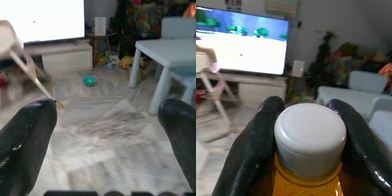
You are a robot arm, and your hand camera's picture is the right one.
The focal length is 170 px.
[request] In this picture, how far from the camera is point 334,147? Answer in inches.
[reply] Approximately 2.3 in.
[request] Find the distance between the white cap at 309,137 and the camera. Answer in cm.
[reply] Approximately 6.0 cm.
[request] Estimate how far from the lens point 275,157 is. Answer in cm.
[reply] Approximately 6.4 cm.
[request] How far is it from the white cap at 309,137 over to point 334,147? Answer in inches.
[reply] Approximately 0.4 in.
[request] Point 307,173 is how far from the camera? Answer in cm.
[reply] Approximately 6.2 cm.
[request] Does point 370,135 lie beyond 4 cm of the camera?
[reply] Yes.
